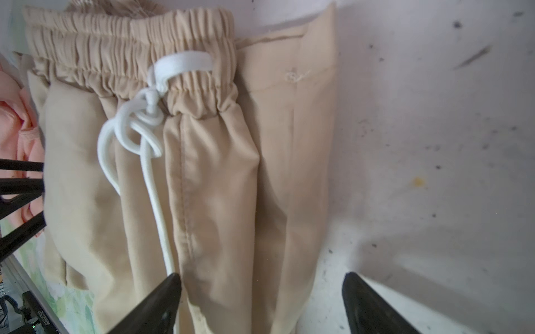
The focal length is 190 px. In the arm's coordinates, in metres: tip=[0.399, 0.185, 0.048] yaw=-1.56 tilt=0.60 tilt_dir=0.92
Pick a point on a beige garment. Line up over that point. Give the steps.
Beige garment: at (95, 51)
Where the gripper would land: (283, 253)
Gap right in the picture ≈ -0.087 m
Gap up in the picture ≈ 0.111 m
Picture right, in the arm's axes = (cos(yaw), sin(yaw)) = (cos(-1.56), sin(-1.56)) = (0.011, -1.000)
Picture up, in the arm's axes = (-sin(yaw), cos(yaw)) = (1.000, 0.011)
Move = gap right × picture right + gap up × picture up = -0.087 × (0.011, -1.000) + 0.111 × (1.000, 0.011) = (0.110, 0.088) m
Target = tip + move = (0.399, 0.185) + (0.110, 0.088) = (0.509, 0.273) m
Length of the move = √(0.110² + 0.088²) = 0.141 m
Lined up to begin with (within 0.02 m)? 0.141 ≥ 0.02, so no
